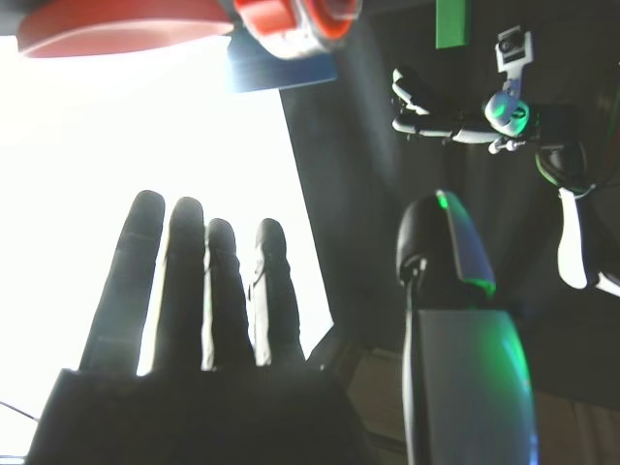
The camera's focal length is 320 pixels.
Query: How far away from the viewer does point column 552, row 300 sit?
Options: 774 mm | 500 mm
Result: 774 mm
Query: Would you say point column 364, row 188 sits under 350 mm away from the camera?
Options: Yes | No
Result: No
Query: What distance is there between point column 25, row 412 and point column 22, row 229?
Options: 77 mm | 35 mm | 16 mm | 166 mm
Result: 166 mm
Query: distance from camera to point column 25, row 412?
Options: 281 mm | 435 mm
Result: 281 mm
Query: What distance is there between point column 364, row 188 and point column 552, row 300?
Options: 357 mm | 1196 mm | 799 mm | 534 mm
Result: 534 mm
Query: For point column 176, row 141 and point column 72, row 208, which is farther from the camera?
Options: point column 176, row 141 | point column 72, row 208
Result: point column 176, row 141
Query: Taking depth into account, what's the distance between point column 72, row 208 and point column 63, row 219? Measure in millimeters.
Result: 13 mm.
